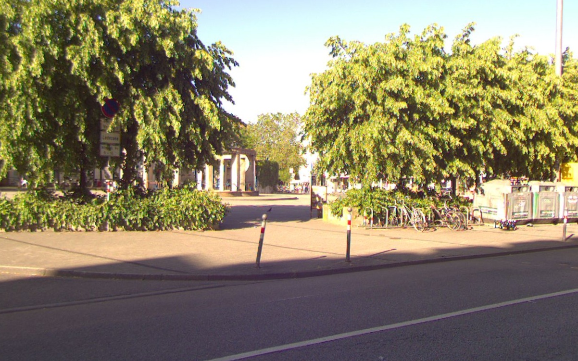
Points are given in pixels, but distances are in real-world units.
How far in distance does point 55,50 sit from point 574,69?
20627 mm

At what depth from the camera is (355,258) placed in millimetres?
9451

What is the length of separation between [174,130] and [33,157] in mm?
3560

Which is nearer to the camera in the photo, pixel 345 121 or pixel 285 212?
pixel 345 121

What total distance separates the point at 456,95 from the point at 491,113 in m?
2.18

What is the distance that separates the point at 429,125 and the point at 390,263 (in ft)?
26.8

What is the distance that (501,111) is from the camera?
17450 mm

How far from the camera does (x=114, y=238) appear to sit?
11.5 meters

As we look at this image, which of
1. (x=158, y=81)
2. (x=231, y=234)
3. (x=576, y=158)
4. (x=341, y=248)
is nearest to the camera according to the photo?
(x=341, y=248)

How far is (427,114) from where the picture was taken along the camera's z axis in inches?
627

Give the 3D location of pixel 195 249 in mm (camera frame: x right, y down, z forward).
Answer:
(-1965, 1405, 9988)

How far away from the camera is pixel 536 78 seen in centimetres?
1958

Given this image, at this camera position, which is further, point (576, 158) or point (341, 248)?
point (576, 158)

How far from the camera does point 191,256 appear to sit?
9.37 m

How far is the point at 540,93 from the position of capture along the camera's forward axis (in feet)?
64.3

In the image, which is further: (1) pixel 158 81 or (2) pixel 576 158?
(2) pixel 576 158

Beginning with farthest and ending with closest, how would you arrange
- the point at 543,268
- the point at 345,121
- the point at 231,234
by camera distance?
1. the point at 345,121
2. the point at 231,234
3. the point at 543,268

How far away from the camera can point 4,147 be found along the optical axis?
11848 mm

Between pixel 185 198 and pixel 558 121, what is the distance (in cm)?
1546

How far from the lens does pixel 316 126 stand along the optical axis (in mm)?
16804

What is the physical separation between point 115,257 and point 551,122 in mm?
17178

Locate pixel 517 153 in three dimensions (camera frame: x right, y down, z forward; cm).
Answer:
(923, -105, 1926)

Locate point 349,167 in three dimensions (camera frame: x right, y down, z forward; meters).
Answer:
(2.15, -0.47, 16.83)
